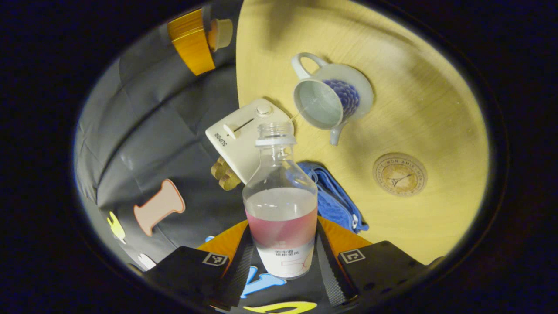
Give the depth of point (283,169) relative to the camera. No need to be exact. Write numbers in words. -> ten centimetres
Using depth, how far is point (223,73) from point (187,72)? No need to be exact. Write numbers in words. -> seventeen centimetres
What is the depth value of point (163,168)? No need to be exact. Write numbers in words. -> thirty-nine centimetres
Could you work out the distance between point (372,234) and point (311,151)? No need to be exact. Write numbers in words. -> forty-seven centimetres
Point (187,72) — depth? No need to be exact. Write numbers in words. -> thirty-three centimetres
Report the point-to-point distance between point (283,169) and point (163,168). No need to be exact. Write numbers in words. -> fifty-three centimetres
